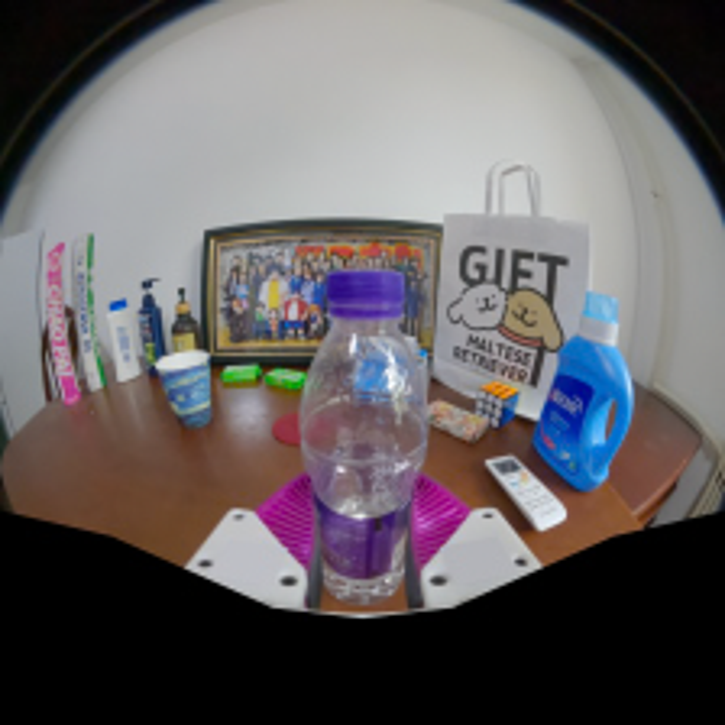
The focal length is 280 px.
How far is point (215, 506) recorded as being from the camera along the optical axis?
0.249 meters

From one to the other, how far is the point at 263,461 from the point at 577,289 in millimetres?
509

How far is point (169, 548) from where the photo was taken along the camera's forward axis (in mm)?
176

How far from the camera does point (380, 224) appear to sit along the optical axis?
59.7 centimetres

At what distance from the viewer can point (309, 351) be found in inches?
25.77

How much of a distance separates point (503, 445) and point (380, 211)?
0.610 metres

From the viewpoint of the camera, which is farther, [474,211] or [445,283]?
[474,211]

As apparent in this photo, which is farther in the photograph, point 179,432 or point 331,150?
point 331,150

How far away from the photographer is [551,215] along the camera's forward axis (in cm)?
69.9

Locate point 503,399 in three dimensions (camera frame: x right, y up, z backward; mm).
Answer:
(215, -60, -397)

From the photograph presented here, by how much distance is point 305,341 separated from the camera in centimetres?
65.2

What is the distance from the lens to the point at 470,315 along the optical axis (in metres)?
0.494

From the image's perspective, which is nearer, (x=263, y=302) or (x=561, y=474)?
(x=561, y=474)

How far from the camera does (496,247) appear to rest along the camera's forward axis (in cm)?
42.5

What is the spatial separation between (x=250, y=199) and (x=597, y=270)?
47.48 inches

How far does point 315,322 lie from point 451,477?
0.460m

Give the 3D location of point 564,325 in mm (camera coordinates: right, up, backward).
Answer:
(307, 55, -350)
